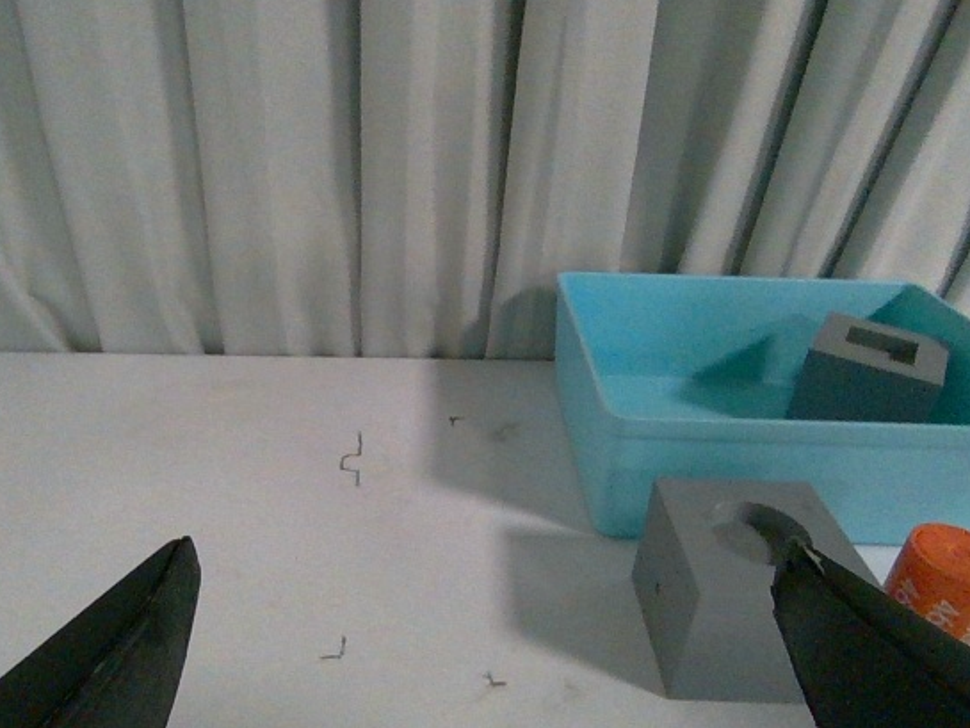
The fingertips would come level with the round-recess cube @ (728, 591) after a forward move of 6.5 in.
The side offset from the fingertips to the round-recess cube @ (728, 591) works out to 5.6 in to the right.
